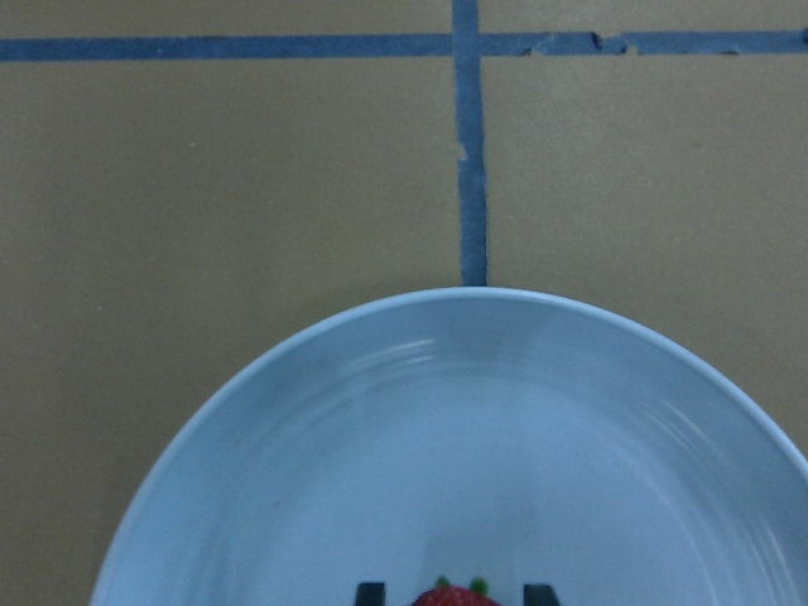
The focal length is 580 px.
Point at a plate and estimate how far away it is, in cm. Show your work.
Position in the image: (518, 438)
Opposite edges: (450, 289), (450, 577)
Size in the image = 577 - 289 = 288 px
True size ≈ 8.4 cm
Distance from the camera = focal length · true size / size in the image = 580 · 8.4 / 288 = 16.9 cm
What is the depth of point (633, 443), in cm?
17.7
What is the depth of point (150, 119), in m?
0.209
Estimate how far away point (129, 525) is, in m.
0.151
